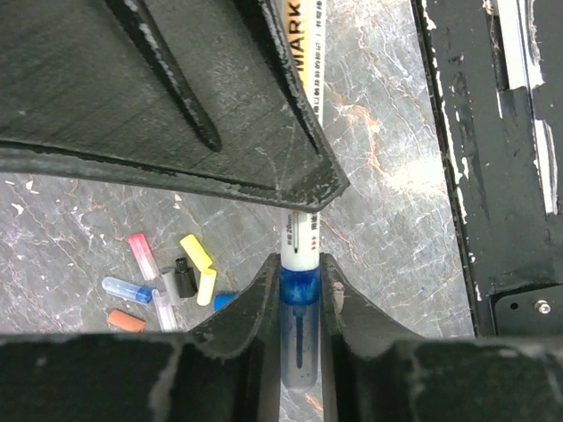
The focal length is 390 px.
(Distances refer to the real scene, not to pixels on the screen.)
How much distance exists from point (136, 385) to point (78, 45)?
58 mm

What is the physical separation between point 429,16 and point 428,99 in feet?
0.181

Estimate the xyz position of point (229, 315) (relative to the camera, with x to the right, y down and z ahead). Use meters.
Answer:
(-0.011, 0.023, 0.088)

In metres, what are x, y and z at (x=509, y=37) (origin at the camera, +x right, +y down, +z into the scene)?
(0.157, -0.119, 0.253)

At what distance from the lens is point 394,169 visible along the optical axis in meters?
0.290

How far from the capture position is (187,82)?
7.4cm

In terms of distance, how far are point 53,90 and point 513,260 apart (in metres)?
0.323

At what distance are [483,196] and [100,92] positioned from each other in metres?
0.285

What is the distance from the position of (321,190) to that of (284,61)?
33mm

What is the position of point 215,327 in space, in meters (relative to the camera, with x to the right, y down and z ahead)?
(-0.013, 0.024, 0.080)

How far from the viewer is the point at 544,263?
0.948 feet

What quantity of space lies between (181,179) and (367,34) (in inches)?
9.25

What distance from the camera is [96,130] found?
70 millimetres

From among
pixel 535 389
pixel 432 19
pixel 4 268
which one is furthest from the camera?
pixel 4 268

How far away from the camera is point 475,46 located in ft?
0.849

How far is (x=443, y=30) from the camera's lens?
0.849ft

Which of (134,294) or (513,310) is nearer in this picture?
(513,310)

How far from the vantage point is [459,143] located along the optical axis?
0.910 feet

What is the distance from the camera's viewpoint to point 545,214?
0.916 ft

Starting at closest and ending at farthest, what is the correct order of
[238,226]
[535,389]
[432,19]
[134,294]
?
[535,389]
[432,19]
[238,226]
[134,294]

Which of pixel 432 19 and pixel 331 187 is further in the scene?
pixel 432 19

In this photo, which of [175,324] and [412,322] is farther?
[175,324]

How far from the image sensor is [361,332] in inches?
2.95
